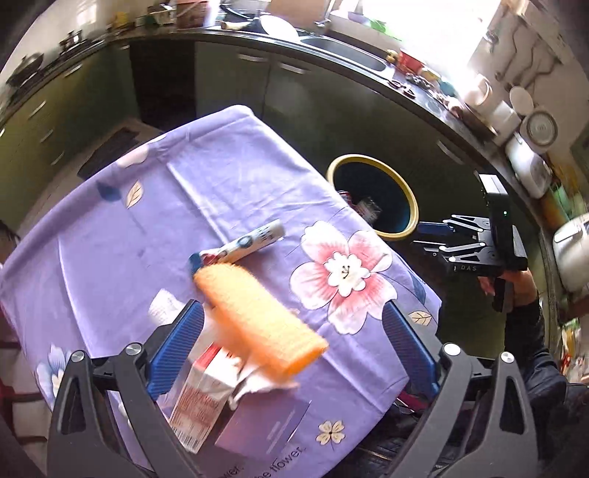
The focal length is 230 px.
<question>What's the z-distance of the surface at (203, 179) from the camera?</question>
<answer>Around 32.7 cm.</answer>
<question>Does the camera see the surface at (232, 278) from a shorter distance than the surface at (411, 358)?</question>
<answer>No.</answer>
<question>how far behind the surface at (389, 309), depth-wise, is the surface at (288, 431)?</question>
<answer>Around 3.7 cm.</answer>
